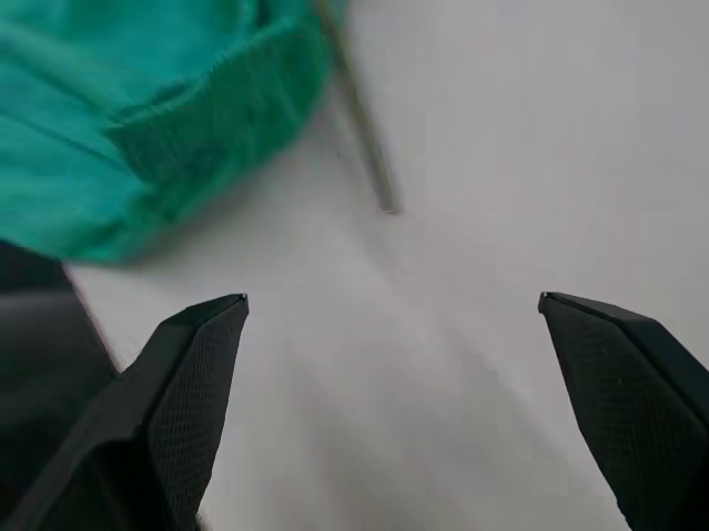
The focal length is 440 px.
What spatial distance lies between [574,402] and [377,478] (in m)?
0.088

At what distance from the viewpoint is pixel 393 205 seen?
0.185 metres

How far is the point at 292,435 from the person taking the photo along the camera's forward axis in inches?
5.85

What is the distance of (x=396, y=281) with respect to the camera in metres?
0.179

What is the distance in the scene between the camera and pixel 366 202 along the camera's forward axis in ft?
0.600

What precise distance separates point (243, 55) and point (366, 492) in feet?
0.518

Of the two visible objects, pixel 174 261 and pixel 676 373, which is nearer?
pixel 676 373

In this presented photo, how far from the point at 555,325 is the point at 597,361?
0.019 metres

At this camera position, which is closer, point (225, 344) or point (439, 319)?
point (225, 344)

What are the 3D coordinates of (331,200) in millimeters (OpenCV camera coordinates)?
(-9, -27, 181)

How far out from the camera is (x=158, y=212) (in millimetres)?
166

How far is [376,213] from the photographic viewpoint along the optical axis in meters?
0.183

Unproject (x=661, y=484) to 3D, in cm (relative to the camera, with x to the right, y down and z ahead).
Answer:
(4.4, 3.2, 6.3)

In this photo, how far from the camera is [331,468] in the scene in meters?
0.150

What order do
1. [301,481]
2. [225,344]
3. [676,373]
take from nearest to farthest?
[676,373] → [225,344] → [301,481]

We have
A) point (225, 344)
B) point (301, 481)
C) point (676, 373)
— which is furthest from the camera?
point (301, 481)

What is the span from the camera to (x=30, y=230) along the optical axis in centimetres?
16.1

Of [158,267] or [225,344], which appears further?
[158,267]

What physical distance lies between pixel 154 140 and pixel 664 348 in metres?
0.153

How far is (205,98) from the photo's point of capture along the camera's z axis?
5.96 inches

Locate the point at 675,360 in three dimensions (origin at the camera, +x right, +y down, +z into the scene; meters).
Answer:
(0.049, 0.014, 0.066)

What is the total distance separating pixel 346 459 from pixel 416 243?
88mm

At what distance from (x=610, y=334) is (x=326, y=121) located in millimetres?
144
